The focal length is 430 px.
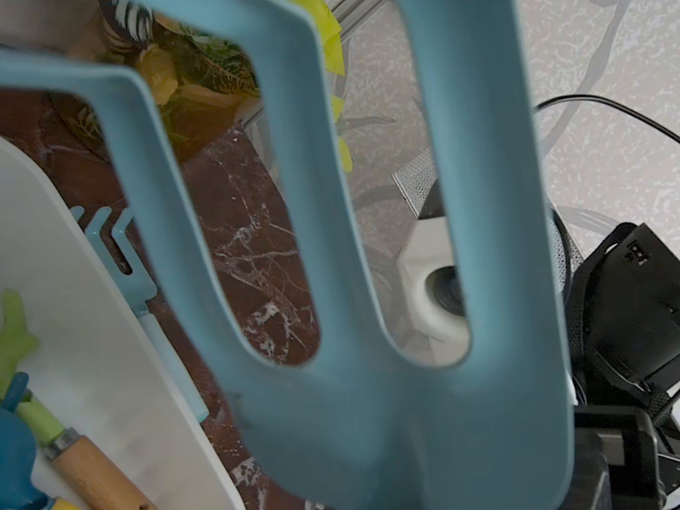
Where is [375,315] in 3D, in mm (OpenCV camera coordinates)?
(6, 9, 70)

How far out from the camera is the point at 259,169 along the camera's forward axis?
782 mm

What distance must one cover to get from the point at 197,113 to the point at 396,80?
360mm

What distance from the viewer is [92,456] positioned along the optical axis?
0.335 metres

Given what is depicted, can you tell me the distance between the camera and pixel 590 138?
629 mm

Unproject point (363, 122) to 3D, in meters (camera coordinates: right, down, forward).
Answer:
(0.047, -0.223, 0.787)

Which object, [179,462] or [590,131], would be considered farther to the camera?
[590,131]

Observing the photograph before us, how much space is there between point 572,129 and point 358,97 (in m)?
0.372

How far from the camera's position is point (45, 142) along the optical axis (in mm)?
475

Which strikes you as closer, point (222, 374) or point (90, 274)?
point (222, 374)

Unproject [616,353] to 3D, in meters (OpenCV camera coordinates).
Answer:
(0.130, 0.043, 0.181)

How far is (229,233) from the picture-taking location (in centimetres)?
62.3

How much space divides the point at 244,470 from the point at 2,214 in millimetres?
279

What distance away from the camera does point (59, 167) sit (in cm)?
47.2

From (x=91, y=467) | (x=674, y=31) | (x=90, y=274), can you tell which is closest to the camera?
(x=91, y=467)

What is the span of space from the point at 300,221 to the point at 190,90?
47.9 cm

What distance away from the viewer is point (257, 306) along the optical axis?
59.1 cm

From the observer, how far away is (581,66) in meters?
0.627

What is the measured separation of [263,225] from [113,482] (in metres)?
0.414

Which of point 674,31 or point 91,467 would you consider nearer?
point 91,467

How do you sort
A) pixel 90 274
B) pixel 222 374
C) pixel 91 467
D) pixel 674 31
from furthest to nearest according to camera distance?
pixel 674 31, pixel 90 274, pixel 91 467, pixel 222 374

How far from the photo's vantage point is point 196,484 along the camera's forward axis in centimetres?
33.5

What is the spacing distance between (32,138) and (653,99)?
2.538 feet
